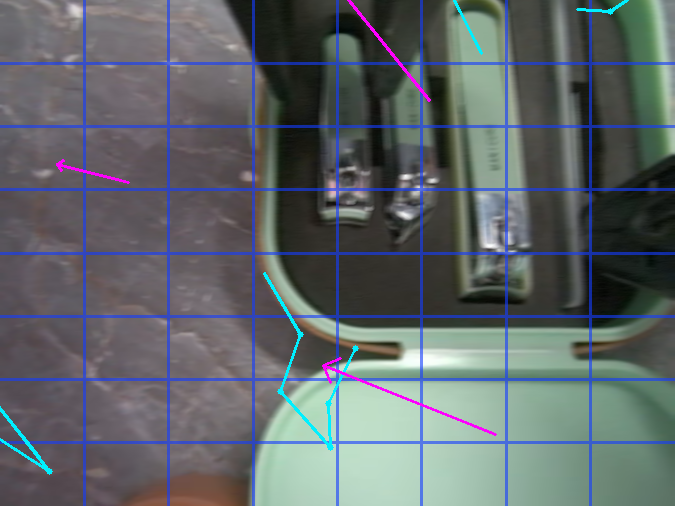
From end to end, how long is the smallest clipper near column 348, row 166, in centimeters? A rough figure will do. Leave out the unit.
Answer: 5
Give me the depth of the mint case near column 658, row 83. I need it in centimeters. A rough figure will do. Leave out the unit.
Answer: 11
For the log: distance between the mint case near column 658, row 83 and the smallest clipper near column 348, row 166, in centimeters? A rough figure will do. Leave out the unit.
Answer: 9
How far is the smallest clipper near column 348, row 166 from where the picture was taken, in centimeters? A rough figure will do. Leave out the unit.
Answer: 10
